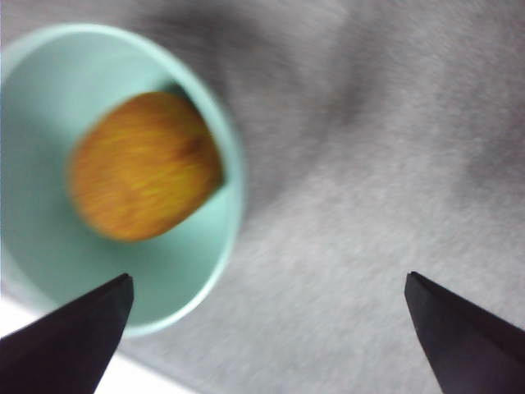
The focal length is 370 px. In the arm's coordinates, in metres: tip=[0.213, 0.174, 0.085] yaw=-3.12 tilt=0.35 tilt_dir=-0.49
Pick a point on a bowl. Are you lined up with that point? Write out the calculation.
Bowl: at (68, 73)
Spot straight below the gripper: (308, 232)
Error right in the picture: about -0.096 m
Error up in the picture: about 0.071 m
Picture right, in the arm's axes = (cos(yaw), sin(yaw)) = (cos(-3.12), sin(-3.12)) = (-1.000, -0.022)
Picture up, in the arm's axes = (-sin(yaw), cos(yaw)) = (0.022, -1.000)
Move = error right * picture right + error up * picture up = -0.096 * (-1.000, -0.022) + 0.071 * (0.022, -1.000) = (0.098, -0.069) m
Target = tip + move = (0.213, 0.174) + (0.098, -0.069) = (0.311, 0.105) m
Length of the move = sqrt(0.098^2 + (-0.069)^2) = 0.120 m
Lined up (within 0.02 m)? 0.120 >= 0.02, so no
